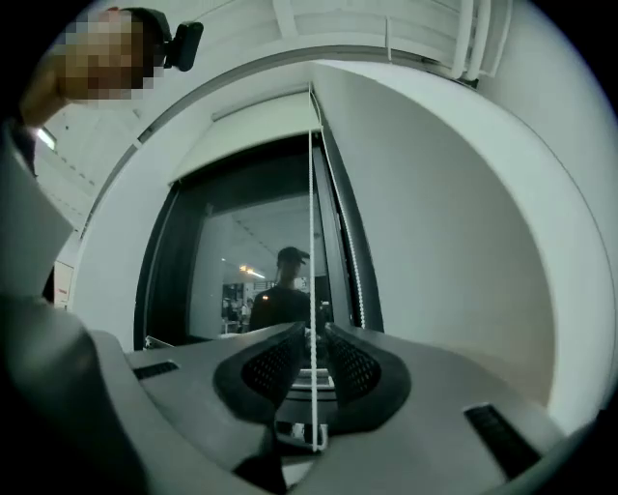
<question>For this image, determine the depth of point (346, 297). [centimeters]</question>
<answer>27.4</answer>
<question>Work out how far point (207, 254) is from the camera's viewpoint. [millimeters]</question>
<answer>391</answer>
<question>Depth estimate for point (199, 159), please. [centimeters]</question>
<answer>53.4</answer>
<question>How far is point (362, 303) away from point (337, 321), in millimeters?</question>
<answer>66</answer>
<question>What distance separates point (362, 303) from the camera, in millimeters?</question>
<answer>230</answer>
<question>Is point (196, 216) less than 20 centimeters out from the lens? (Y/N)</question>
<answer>N</answer>
